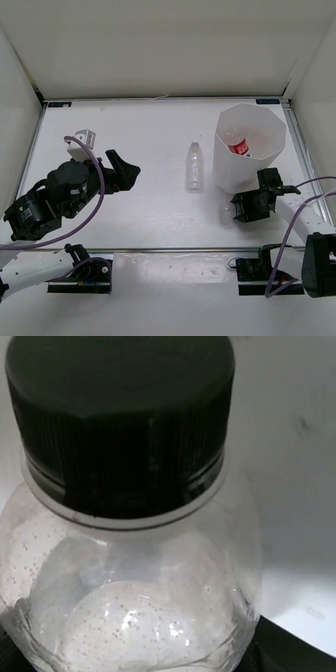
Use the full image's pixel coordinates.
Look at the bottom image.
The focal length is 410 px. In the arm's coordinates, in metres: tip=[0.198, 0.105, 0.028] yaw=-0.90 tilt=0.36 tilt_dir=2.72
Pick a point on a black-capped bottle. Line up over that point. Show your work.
Black-capped bottle: at (123, 596)
Spot straight below the gripper: (153, 543)
Error right in the picture ≈ 0.010 m, ignoring height (the point only appears left of the landing spot because of the viewpoint)
Error up in the picture ≈ 0.065 m, ignoring height (the point only appears below the landing spot because of the viewpoint)
Picture right, in the arm's axes = (cos(yaw), sin(yaw)) = (cos(-0.90), sin(-0.90)) = (0.622, -0.783)
Picture up, in the arm's axes = (-sin(yaw), cos(yaw)) = (0.783, 0.622)
Move = error right * picture right + error up * picture up = 0.010 * (0.622, -0.783) + 0.065 * (0.783, 0.622) = (0.057, 0.033) m
Target = tip + move = (0.198, 0.105) + (0.057, 0.033) = (0.255, 0.138) m
Distance to move = sqrt(0.057^2 + 0.033^2) = 0.066 m
Lined up before moving (within 0.02 m)? 0.066 >= 0.02, so no
